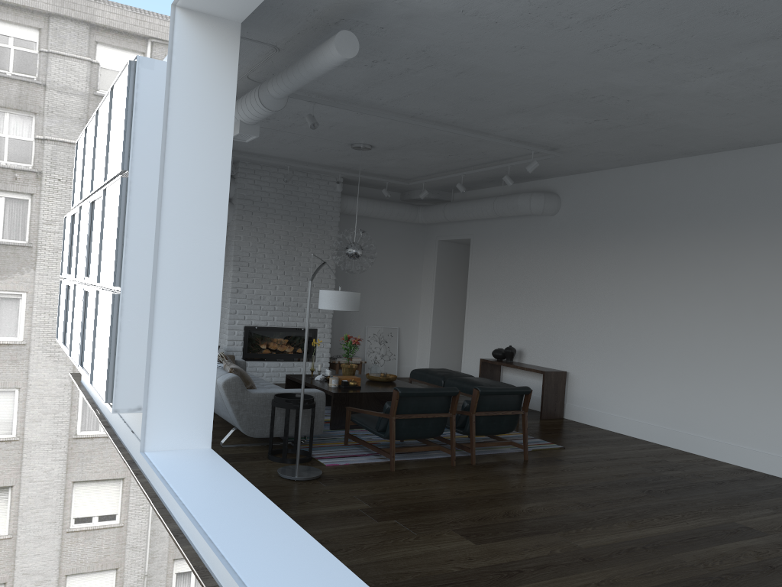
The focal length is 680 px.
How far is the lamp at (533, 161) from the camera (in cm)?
738.8
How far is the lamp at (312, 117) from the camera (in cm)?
608.2
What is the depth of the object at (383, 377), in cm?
826.7
